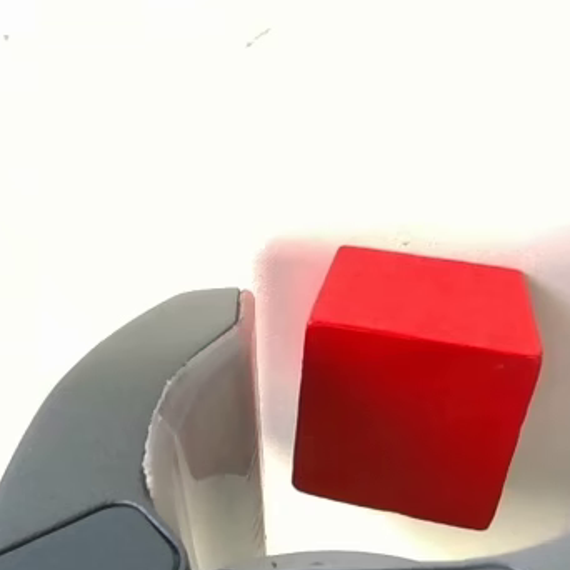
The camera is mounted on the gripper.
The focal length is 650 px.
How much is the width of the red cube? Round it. 4 centimetres.
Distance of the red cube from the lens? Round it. 12 centimetres.
